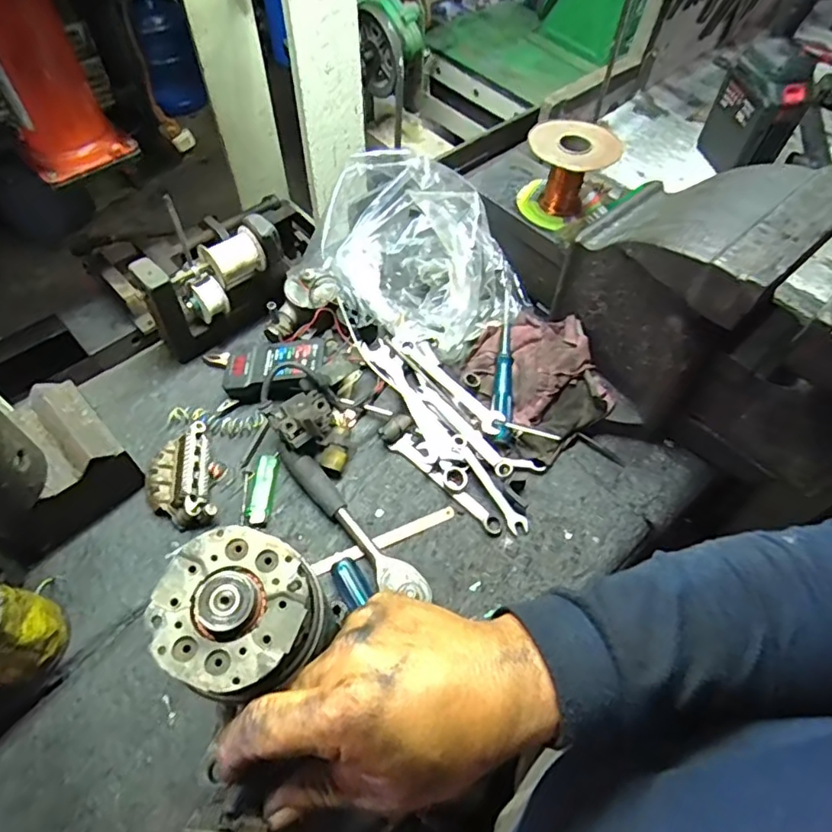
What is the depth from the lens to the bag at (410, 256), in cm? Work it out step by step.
Edges: (335, 185), (523, 307)
Actual size across the view ≈ 28.3 cm
Size in pixels = √((523 - 335)² + (307 - 185)²) = 224 px
Focal length ≈ 570 px
Depth = focal length · actual size / size in pixels = 570 · 28.3 / 224 = 72.0 cm
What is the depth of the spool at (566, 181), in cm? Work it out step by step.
Edges: (595, 123), (527, 220)
Actual size across the view ≈ 13.3 cm
Size in pixels = √((595 - 527)² + (220 - 123)²) = 118 px
Depth = focal length · actual size / size in pixels = 570 · 13.3 / 118 = 64.2 cm
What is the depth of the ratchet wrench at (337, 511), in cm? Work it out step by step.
Edges: (282, 445), (430, 601)
Actual size across the view ≈ 22.6 cm
Size in pixels = √((430 - 282)² + (601 - 445)²) = 215 px
Depth = focal length · actual size / size in pixels = 570 · 22.6 / 215 = 59.9 cm
